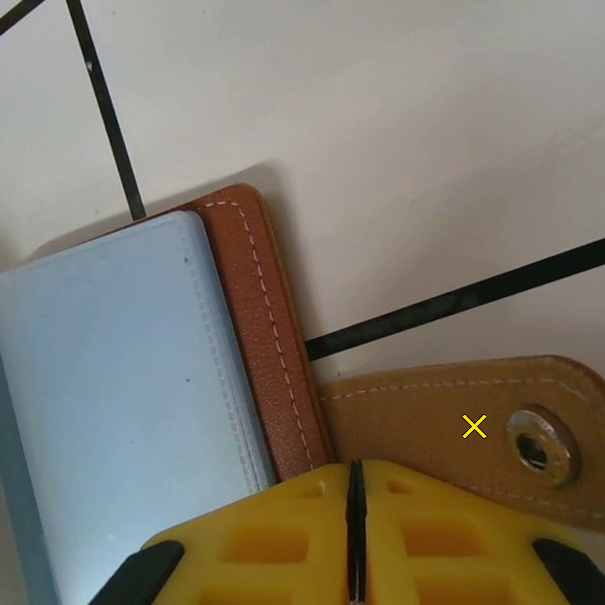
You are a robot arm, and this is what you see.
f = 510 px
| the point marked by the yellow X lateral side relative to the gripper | right |
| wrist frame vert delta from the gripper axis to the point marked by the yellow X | 0.6 in up |
